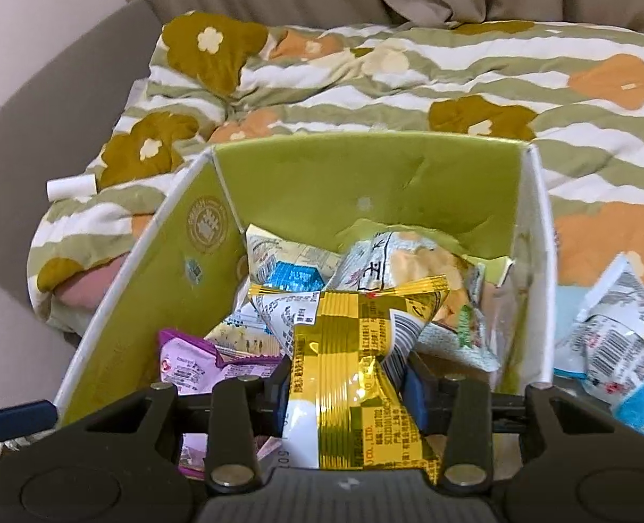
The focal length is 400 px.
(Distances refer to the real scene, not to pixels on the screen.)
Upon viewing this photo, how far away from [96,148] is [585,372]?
130.0cm

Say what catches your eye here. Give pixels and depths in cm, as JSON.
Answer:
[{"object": "green box", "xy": [341, 174], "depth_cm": 29.0}]

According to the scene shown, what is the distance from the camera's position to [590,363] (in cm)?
19.6

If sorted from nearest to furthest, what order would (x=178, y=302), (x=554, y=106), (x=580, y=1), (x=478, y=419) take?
(x=478, y=419) → (x=178, y=302) → (x=554, y=106) → (x=580, y=1)

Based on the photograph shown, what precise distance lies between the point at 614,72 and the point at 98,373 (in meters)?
1.04

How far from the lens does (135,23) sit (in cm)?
116.2

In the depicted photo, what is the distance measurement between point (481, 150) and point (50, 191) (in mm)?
947

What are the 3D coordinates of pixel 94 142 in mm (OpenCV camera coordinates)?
(-716, -374, 1055)

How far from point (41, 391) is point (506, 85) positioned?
1.55m

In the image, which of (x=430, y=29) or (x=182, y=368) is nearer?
(x=182, y=368)

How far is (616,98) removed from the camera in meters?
0.60

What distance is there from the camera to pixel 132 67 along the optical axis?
116.6cm

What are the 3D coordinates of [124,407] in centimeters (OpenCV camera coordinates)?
(-4.8, 3.4, 8.1)

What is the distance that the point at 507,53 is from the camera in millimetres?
782

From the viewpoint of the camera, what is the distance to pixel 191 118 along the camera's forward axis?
3.126ft

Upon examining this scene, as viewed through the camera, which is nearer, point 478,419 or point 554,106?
point 478,419

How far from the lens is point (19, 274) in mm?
894

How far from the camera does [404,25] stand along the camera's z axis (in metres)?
1.01
